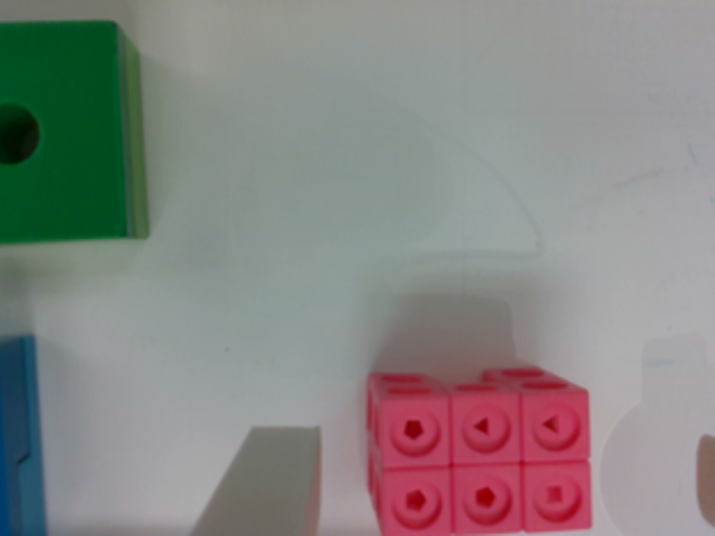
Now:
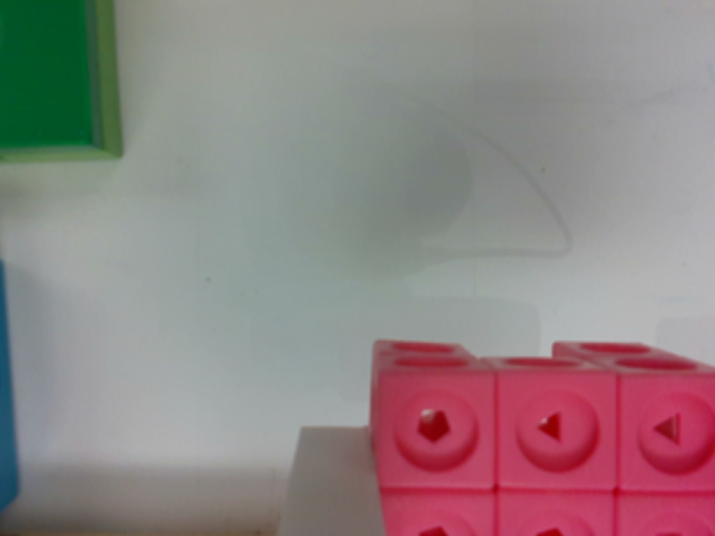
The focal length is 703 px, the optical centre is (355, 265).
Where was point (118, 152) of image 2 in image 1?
[145, 234]
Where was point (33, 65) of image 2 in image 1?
[71, 165]
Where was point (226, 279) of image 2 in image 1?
[244, 351]
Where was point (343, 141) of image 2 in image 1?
[354, 222]
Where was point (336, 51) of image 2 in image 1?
[349, 140]
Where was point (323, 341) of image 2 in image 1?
[334, 409]
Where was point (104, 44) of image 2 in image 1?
[135, 139]
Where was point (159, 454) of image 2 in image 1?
[180, 515]
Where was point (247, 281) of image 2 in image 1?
[263, 353]
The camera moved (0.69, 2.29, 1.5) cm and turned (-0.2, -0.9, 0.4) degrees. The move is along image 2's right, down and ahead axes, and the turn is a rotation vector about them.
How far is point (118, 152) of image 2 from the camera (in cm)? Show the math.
Same point in image 1: (145, 234)
Lens distortion: small
With the camera's turn undone = (145, 234) rotated by (0.2, 0.9, -0.4) degrees = (157, 233)
Disparity in y = 233 - 152 = 81 px
Pixels from centre = 233 - 265 = -32 px
Depth = (focal length · move down - pixels from centre · move ahead) / disparity = (703 · 2.29 - (-32) · 1.5) / 81 = (1609.87 - (-48)) / 81 = 1657.87 / 81 = 20.5 cm
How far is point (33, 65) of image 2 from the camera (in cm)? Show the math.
Same point in image 1: (71, 165)
Lens distortion: small
With the camera's turn undone = (71, 165) rotated by (0.2, 0.9, -0.4) degrees = (83, 165)
Disparity in y = 165 - 65 = 100 px
Pixels from centre = 165 - 265 = -100 px
Depth = (focal length · move down - pixels from centre · move ahead) / disparity = (703 · 2.29 - (-100) · 1.5) / 100 = (1609.87 - (-150)) / 100 = 1759.87 / 100 = 17.6 cm
